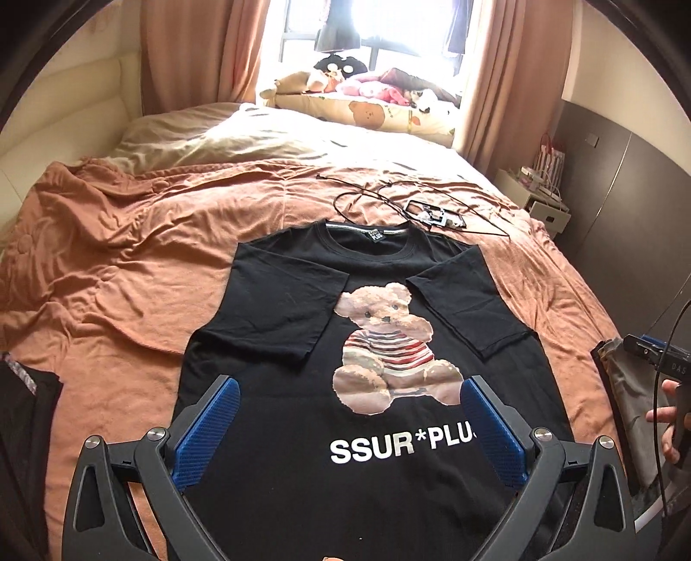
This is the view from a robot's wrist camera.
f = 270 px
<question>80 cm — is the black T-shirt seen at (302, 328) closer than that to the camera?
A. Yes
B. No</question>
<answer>A</answer>
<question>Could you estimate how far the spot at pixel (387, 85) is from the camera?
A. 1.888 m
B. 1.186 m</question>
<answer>B</answer>
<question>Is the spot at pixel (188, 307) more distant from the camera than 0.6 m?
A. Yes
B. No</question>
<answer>B</answer>
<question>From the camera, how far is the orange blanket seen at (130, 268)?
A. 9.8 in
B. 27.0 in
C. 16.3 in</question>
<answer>C</answer>
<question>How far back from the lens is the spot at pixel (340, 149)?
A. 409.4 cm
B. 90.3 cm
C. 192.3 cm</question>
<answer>B</answer>
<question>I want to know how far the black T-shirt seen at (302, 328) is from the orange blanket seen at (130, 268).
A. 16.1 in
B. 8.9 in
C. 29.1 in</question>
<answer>A</answer>
